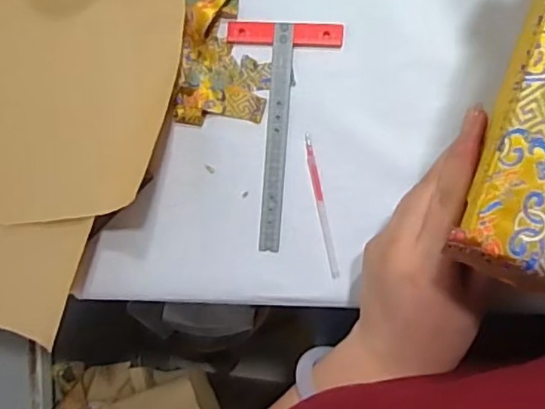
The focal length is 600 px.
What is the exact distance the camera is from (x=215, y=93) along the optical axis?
459 millimetres

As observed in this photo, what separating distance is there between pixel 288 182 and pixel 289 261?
6.0 centimetres

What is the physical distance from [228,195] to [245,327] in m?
0.521

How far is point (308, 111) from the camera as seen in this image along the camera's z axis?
0.443 metres

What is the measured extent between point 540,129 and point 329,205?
0.717ft

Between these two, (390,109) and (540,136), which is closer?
(540,136)

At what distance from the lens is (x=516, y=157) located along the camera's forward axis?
0.237 meters

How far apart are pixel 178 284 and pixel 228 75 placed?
6.53 inches

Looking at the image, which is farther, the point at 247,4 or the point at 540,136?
the point at 247,4

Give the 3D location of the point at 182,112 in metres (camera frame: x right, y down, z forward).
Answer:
(-0.068, -0.070, 0.460)

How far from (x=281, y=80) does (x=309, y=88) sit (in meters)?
0.022

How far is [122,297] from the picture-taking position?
484 millimetres

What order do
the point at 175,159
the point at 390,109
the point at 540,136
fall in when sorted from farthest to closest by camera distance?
1. the point at 175,159
2. the point at 390,109
3. the point at 540,136

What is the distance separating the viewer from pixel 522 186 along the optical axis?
238mm

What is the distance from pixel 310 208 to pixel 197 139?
102 mm

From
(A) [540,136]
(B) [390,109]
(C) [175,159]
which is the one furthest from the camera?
(C) [175,159]

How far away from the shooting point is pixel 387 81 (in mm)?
429

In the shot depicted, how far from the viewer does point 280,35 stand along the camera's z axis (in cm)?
44.5

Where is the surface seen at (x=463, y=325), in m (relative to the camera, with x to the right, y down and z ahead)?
(0.111, 0.070, 0.338)

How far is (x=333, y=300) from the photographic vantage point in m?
0.444

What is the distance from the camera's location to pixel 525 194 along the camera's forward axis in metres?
0.238

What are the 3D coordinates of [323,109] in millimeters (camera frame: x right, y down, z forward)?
(38, -70, 440)
